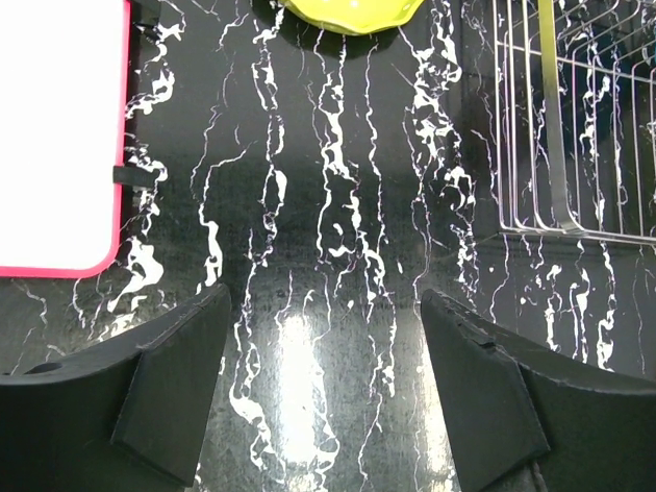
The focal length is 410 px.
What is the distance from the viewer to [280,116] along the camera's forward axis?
1.195 feet

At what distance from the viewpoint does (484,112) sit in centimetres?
43.0

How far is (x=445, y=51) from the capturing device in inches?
16.73

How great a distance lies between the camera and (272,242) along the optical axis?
13.73 inches

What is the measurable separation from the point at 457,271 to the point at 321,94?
8.43 inches

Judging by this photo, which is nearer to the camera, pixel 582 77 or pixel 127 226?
pixel 127 226

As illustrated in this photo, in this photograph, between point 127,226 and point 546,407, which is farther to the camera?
point 127,226

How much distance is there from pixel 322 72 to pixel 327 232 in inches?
6.00

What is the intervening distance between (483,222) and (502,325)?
10.6 centimetres

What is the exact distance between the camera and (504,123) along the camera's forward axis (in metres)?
0.436

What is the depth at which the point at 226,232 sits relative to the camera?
339 mm

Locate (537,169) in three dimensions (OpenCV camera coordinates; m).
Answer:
(0.231, -0.084, 0.442)

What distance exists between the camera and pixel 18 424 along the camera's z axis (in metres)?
0.051

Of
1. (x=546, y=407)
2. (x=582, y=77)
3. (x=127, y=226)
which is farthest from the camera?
(x=582, y=77)

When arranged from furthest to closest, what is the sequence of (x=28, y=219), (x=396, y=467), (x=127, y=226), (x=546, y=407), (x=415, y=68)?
(x=415, y=68) → (x=396, y=467) → (x=127, y=226) → (x=28, y=219) → (x=546, y=407)

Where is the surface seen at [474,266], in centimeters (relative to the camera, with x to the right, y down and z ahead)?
(14.6, 2.0, 40.3)

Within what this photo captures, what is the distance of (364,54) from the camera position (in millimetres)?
397

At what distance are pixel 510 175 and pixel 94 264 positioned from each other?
15.59 inches

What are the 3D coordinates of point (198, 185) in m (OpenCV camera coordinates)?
(-0.107, -0.050, 0.337)

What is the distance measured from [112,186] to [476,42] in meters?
0.392

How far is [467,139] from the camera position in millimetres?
419

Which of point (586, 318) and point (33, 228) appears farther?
point (586, 318)

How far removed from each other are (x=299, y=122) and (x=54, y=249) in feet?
0.714
